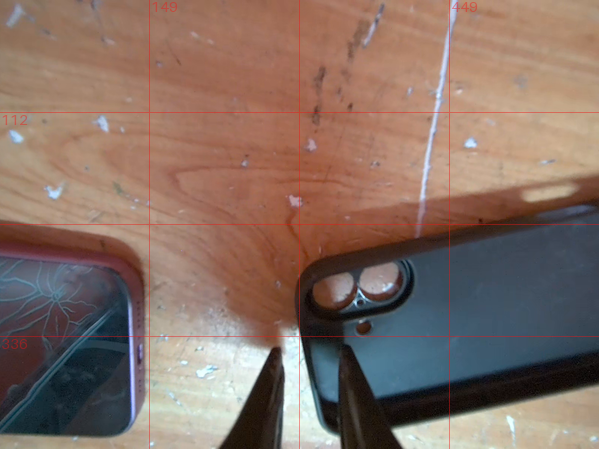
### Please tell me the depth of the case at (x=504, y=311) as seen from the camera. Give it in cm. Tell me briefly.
It's about 10 cm away.

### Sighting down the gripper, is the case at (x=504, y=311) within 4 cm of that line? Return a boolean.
false

